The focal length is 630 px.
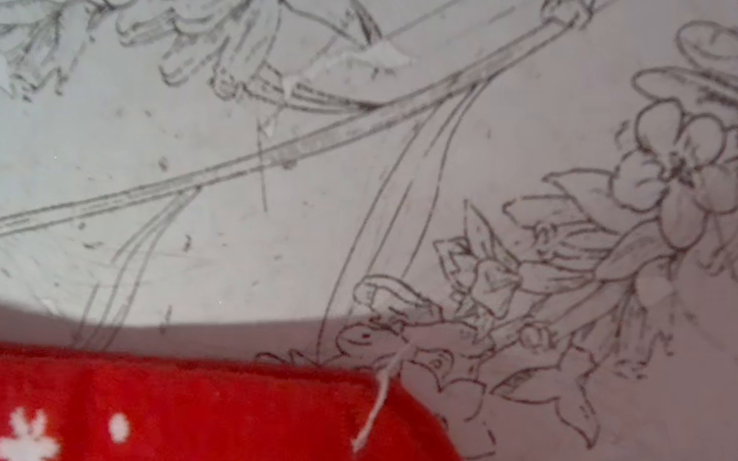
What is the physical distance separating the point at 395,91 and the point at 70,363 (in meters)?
0.072

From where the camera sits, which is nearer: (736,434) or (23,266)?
(736,434)

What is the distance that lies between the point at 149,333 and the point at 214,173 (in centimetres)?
3.1

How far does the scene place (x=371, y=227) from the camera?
0.115m

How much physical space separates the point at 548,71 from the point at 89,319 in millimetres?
94

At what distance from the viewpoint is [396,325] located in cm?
11.3

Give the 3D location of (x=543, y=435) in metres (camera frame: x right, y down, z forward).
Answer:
(0.031, 0.034, 0.108)

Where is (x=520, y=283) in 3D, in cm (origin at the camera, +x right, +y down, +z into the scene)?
(2.6, 0.9, 11.0)

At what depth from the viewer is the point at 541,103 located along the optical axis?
0.367 ft

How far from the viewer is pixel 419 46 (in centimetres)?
11.5

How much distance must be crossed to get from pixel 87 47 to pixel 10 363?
0.055 metres

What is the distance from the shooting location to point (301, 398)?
0.104 metres

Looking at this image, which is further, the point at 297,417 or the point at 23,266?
the point at 23,266

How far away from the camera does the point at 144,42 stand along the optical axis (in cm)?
12.3

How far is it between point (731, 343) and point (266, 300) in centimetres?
8.2

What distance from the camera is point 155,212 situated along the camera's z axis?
12.1 cm

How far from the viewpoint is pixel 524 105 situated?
0.368ft

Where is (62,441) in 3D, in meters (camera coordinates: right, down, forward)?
(-0.052, 0.033, 0.104)

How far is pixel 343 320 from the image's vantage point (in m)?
0.115
